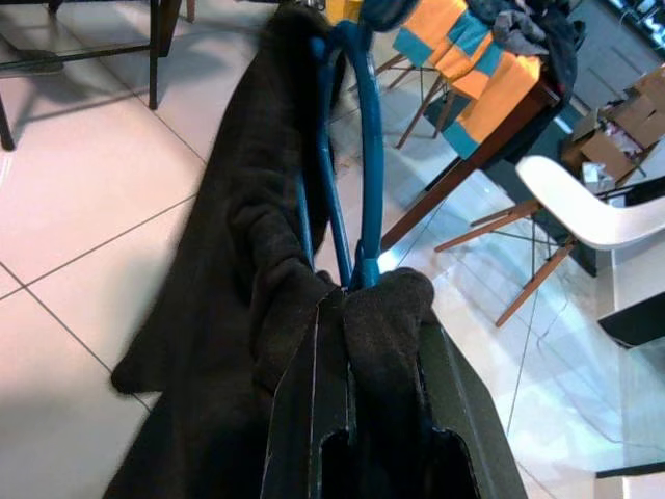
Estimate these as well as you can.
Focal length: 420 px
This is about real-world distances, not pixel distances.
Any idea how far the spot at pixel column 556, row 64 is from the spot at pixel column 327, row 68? approximately 0.873 m
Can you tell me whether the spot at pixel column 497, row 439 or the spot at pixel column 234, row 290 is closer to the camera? the spot at pixel column 497, row 439
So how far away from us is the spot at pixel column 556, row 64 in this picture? approximately 0.836 m
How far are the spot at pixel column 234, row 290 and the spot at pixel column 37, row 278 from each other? approximately 0.867 m
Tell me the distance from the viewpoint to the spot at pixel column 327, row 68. approximately 0.144 m
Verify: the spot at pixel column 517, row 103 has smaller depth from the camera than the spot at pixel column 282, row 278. no
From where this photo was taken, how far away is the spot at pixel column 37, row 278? approximately 0.813 m
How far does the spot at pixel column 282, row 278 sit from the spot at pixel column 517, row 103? approximately 0.916 m
